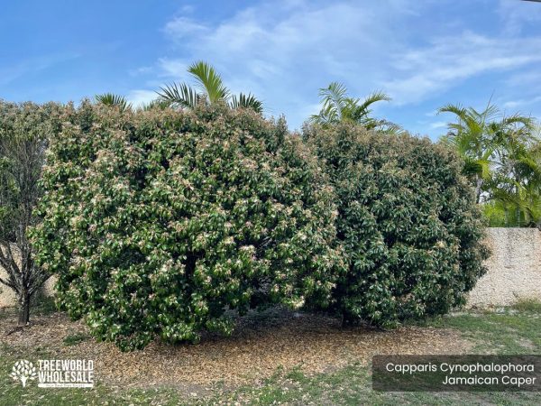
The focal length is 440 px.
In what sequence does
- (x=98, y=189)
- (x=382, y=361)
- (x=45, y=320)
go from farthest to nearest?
(x=45, y=320), (x=382, y=361), (x=98, y=189)

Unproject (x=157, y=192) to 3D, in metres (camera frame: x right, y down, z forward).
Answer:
(-1.28, -0.12, 4.94)

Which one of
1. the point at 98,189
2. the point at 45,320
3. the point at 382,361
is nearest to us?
the point at 98,189

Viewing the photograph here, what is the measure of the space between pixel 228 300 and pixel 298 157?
6.58 ft

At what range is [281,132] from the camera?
582 cm

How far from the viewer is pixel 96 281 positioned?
5.21m

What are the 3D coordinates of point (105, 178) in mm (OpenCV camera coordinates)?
(-1890, -283, 5000)

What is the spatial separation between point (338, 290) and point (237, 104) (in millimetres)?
4064

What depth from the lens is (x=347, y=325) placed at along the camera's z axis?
757 cm

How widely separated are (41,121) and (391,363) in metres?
6.47

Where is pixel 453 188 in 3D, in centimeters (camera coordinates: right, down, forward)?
(282, -23, 672)

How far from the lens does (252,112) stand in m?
5.73

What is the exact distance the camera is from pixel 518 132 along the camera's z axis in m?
11.1

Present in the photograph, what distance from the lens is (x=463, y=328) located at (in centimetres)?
805

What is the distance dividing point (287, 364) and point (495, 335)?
4086 millimetres

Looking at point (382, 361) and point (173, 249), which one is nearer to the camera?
point (173, 249)

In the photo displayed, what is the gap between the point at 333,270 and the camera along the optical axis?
5836 millimetres

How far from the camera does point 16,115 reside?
23.3 feet

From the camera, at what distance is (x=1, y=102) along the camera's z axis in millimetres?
7289

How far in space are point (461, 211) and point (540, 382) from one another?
245 cm

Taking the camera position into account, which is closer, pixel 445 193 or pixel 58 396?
pixel 58 396

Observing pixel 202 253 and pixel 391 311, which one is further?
pixel 391 311

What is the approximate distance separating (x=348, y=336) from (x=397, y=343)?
0.76 meters
